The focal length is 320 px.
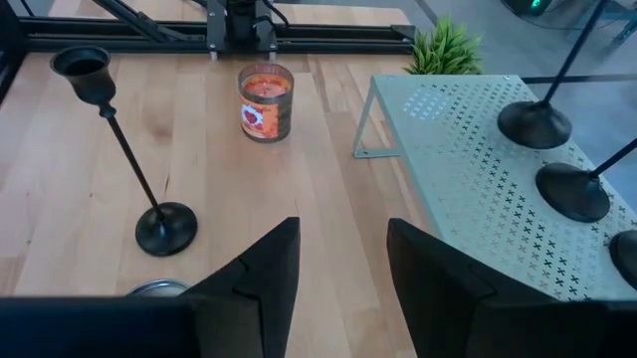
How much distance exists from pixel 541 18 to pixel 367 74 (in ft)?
10.536

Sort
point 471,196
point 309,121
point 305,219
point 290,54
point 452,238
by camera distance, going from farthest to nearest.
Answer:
point 290,54 > point 309,121 > point 305,219 > point 471,196 > point 452,238

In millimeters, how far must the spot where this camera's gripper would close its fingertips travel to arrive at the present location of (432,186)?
223

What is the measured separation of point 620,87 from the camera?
7.717ft

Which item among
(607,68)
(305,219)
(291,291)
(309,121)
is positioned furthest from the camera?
(607,68)

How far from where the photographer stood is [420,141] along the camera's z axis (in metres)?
0.342

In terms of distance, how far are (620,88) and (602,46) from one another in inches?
23.08

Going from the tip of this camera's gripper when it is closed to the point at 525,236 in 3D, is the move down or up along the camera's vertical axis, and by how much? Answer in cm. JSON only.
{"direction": "down", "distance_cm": 3.4}

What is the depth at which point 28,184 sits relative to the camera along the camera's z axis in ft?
1.298

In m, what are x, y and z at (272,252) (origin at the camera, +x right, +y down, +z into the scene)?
(-0.011, 0.018, 0.078)

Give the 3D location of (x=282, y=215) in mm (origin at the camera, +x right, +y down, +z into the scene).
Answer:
(-45, 48, 422)

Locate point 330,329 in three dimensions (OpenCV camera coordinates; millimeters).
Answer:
(15, 164, 349)

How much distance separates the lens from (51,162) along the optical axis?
0.417m

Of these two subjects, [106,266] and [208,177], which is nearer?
[106,266]

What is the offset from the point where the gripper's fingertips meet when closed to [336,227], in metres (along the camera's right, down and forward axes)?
(0.016, 0.045, 0.313)

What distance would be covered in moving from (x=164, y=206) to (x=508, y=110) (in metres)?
0.424

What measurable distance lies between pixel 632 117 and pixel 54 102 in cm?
301.4

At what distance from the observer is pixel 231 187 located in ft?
1.428

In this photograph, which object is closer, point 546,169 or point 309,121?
point 546,169

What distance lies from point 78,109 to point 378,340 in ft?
1.703

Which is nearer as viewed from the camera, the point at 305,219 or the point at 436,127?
the point at 436,127

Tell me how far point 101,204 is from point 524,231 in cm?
46.5

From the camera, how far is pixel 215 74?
0.563m

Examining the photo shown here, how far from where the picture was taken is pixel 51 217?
37.6 centimetres

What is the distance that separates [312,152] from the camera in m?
0.491

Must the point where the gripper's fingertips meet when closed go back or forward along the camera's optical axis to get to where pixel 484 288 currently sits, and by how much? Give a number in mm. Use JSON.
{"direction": "back", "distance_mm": 47}

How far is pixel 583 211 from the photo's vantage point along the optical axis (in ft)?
1.004
